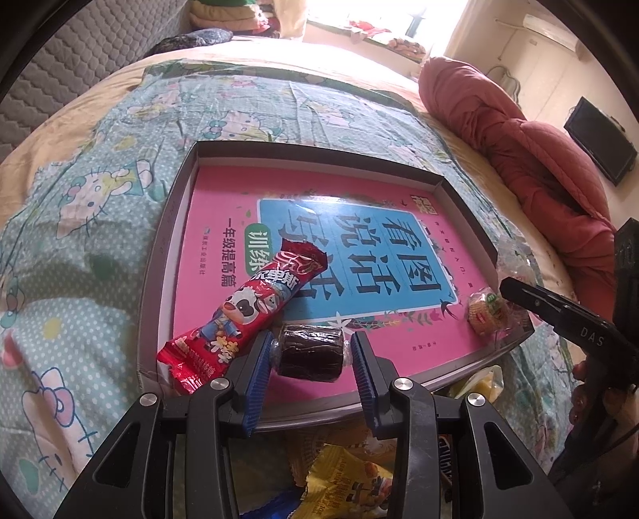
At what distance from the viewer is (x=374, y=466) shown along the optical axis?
81 millimetres

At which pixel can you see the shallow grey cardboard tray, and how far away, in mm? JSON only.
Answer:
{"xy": [166, 256], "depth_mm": 131}

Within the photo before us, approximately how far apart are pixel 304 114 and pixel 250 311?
34.1 centimetres

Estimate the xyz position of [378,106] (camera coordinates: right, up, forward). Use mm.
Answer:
(149, 392, 469)

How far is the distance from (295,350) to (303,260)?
0.06m

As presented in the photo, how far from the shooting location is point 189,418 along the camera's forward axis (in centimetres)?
5.7

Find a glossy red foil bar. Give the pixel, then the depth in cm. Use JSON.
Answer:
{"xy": [248, 315], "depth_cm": 11.1}

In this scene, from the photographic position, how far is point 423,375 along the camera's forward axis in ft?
0.48

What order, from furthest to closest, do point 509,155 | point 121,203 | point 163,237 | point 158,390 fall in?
point 509,155 > point 121,203 > point 163,237 > point 158,390

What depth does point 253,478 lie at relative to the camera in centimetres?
9.1

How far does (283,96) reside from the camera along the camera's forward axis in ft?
1.16

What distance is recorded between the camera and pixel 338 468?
0.08 metres

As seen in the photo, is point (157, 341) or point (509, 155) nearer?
point (157, 341)

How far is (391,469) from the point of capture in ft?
0.28

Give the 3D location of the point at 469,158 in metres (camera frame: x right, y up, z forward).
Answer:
(0.401, 0.299, 0.495)

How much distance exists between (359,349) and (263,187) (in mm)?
165

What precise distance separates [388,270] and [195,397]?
164mm

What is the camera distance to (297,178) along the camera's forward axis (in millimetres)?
227

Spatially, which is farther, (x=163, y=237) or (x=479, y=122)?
(x=479, y=122)
